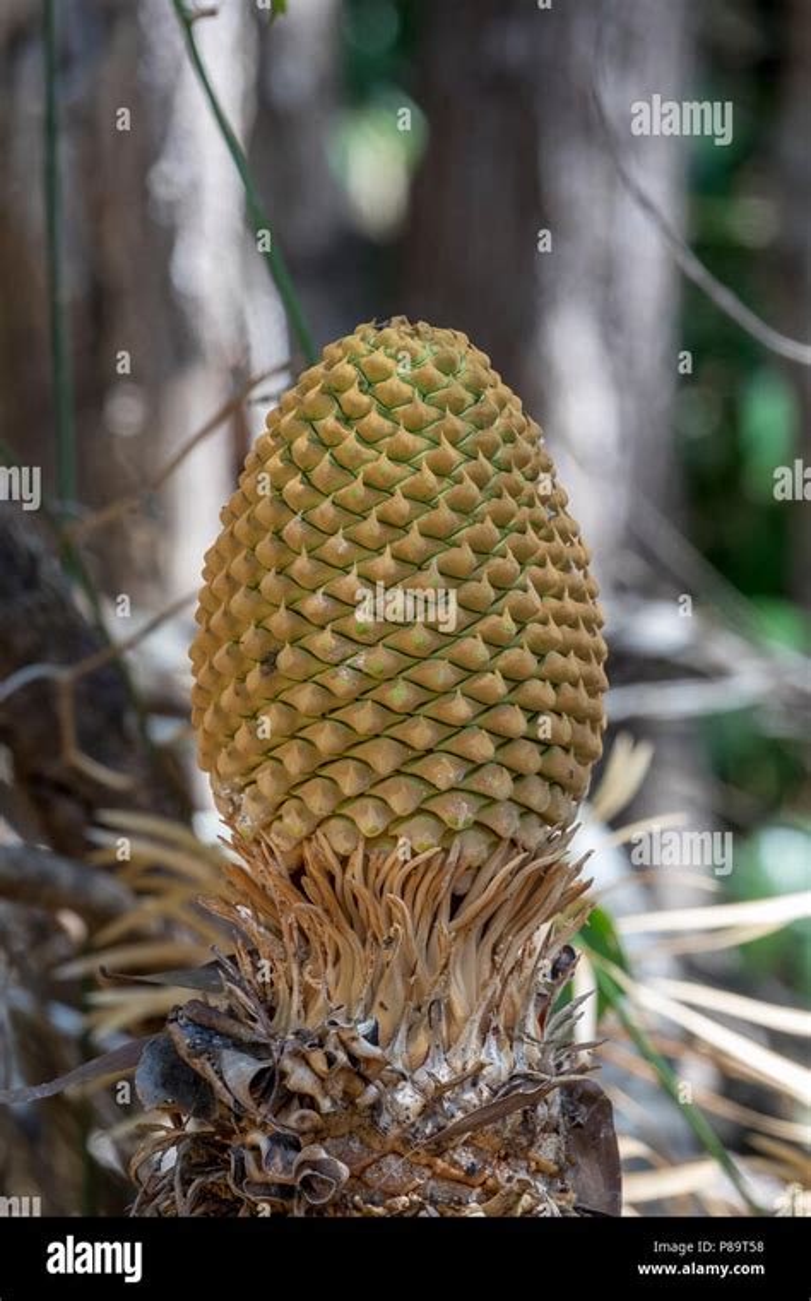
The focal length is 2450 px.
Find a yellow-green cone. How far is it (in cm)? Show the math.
Location: (397, 615)
Edges: (397, 322), (397, 841)
Apparent span = 841 − 322 = 519 px
True span ≈ 35.6 cm
Depth = focal length × true span / apparent span = 2450 × 35.6 / 519 = 168.1 cm
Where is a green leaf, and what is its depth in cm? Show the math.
Location: (671, 1084)
Edges: (592, 950), (760, 1214)
Apparent span = √((760 − 592)² + (1214 − 950)²) = 313 px
True span ≈ 26.1 cm
Depth = focal length × true span / apparent span = 2450 × 26.1 / 313 = 204.3 cm
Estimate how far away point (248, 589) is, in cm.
169.9
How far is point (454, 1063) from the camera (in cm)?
169.3
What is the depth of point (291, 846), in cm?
170.3
